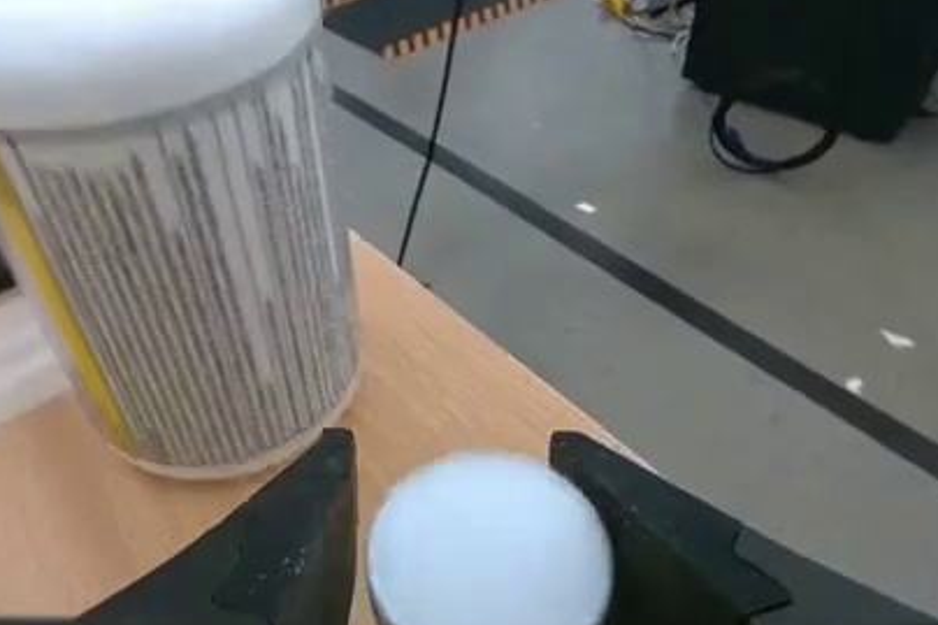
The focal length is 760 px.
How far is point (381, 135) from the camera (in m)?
2.138
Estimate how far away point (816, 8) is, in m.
1.821
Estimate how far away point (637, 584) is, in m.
0.077
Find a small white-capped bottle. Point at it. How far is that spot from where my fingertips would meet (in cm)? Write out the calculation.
Where the fingertips would meet: pixel (466, 456), depth ≈ 10.9 cm
Small white-capped bottle: pixel (488, 570), depth ≈ 8.0 cm
Ahead = object depth - fingertip depth = 8.0 - 10.9 = -2.9 cm
Right of the fingertips ≈ 0.0 cm
Down from the fingertips ≈ 0.7 cm
Distance = sqrt(ahead^2 + right^2 + down^2) = sqrt((-2.9)^2 + 0.0^2 + 0.7^2) = 3.0 cm
